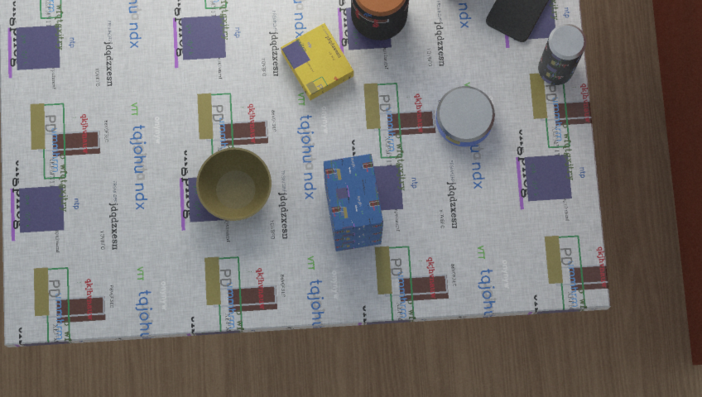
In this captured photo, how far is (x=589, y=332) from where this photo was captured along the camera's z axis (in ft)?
10.153

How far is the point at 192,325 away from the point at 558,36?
662 millimetres

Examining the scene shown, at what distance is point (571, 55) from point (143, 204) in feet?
2.138

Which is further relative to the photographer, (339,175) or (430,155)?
(430,155)

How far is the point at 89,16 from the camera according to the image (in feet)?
7.751

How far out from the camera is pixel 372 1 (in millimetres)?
2243

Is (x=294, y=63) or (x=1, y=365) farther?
(x=1, y=365)

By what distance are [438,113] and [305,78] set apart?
20.0 cm

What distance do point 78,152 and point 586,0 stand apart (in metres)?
1.324

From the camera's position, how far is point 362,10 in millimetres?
2258

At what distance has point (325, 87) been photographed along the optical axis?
7.588 feet

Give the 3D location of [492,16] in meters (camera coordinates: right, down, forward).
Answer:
(0.210, -0.272, 2.355)

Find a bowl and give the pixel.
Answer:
(233, 184)

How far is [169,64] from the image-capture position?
2.347 metres

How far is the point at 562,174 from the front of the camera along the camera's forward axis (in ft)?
7.581

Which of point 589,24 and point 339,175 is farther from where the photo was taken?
point 589,24

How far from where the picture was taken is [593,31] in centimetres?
322.8

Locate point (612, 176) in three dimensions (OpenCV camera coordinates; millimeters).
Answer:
(523, -44, 3162)
